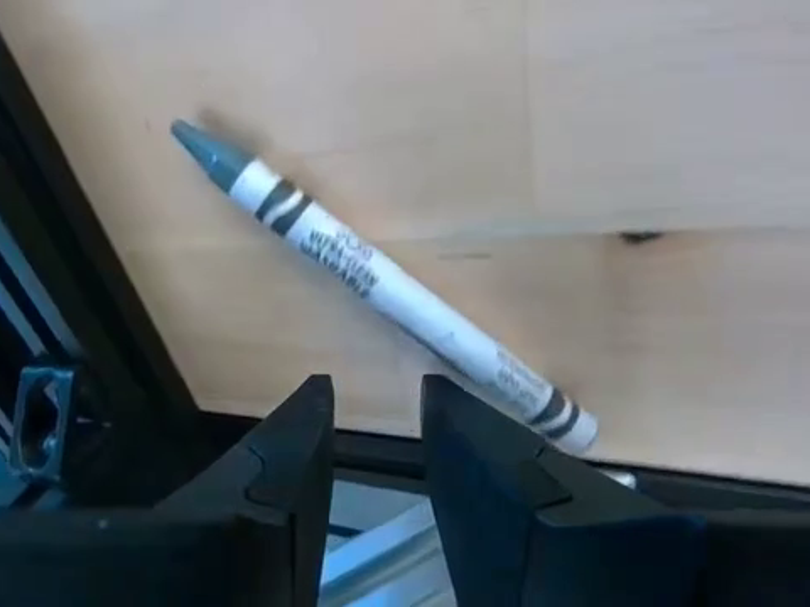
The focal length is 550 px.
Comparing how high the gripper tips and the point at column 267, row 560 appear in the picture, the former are higher.
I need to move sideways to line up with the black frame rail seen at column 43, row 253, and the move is 7.6 cm to the left.
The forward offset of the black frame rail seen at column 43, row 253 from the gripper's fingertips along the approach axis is 2.4 cm.
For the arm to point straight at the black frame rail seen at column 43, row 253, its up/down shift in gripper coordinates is 2.5 cm up.
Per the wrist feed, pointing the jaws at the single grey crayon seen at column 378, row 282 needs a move up.
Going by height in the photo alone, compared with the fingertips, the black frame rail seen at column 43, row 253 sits higher.
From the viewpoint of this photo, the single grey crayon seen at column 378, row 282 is 10.2 cm away.
